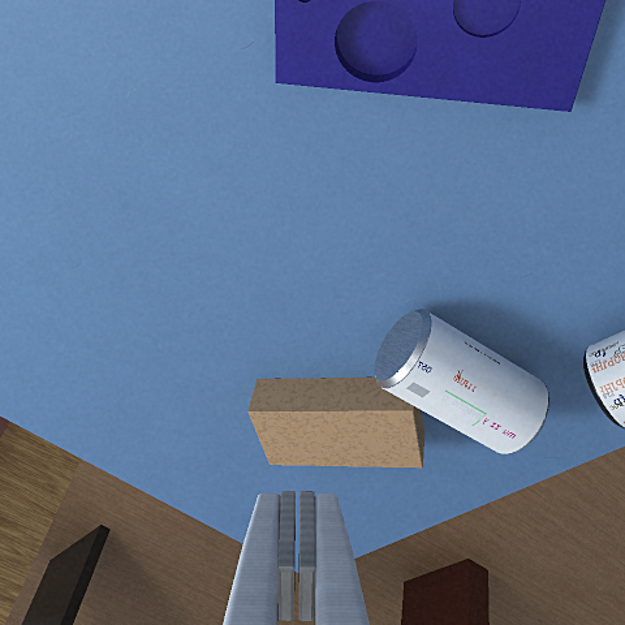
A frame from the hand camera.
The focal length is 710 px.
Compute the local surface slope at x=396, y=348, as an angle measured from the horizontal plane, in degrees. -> 90°
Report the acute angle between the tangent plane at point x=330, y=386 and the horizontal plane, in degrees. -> 90°
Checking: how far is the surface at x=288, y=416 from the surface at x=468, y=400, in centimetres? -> 16 centimetres
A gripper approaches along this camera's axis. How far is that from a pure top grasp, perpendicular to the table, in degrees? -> 45°
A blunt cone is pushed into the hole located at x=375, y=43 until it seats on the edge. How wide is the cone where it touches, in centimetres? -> 5 centimetres
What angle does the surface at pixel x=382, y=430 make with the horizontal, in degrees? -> 0°
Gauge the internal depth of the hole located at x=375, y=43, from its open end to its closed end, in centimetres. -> 1 centimetre
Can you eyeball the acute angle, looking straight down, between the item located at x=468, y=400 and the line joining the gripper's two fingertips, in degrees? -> 31°
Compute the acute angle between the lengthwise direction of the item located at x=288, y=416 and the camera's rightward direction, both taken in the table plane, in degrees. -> 12°
